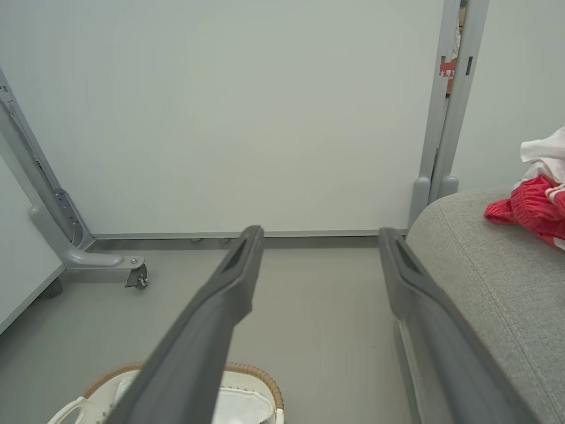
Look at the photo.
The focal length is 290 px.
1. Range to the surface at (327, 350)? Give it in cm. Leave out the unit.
59.9
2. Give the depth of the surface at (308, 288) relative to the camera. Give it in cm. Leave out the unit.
74.8
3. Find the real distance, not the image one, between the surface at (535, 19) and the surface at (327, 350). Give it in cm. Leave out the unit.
77.6
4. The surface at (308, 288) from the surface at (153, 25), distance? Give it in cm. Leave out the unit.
68.1
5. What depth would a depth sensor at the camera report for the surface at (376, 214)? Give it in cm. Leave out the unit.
76.5
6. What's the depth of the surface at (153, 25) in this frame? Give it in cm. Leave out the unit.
59.7
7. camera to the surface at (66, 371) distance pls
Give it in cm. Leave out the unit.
64.1
